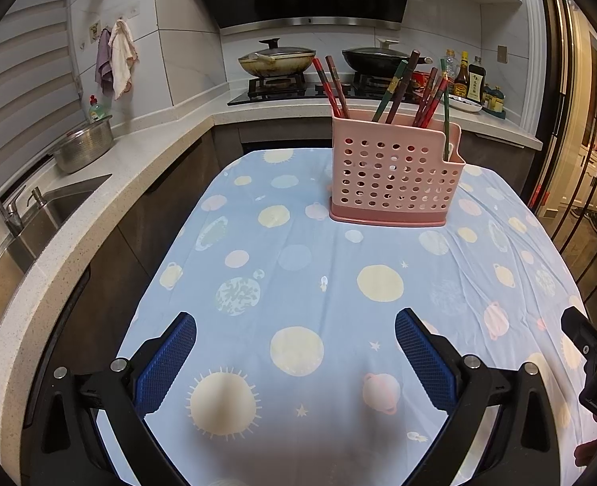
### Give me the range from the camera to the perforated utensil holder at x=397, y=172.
10.9 inches

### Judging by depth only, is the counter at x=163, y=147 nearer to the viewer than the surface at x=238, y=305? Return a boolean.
False

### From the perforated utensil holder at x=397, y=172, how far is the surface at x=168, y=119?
30.7 inches

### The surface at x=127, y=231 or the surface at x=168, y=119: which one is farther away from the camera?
The surface at x=168, y=119

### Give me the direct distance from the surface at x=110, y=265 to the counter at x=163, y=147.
12.2 inches

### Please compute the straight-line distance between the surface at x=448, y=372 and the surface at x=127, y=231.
19.9 inches

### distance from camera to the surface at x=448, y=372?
2.5 inches

